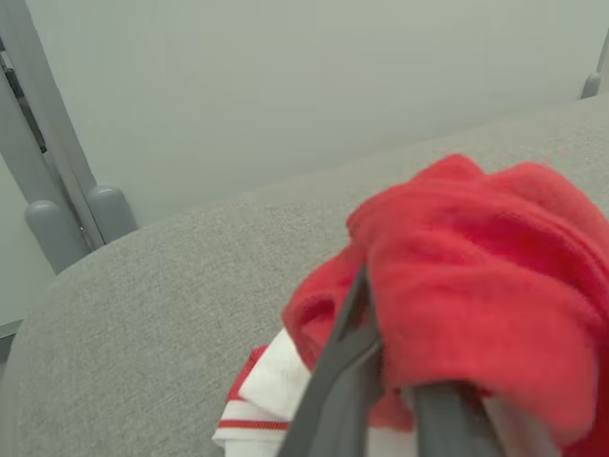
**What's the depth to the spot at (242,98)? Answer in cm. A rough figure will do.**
It's about 61 centimetres away.

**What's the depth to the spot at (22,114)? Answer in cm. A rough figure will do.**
Its depth is about 53 centimetres.

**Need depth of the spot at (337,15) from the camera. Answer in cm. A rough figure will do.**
59 centimetres or so.

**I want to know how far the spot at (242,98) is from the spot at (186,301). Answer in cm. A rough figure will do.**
41 centimetres

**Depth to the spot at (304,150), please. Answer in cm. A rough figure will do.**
Depth: 68 centimetres.

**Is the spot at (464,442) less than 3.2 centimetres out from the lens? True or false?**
False.

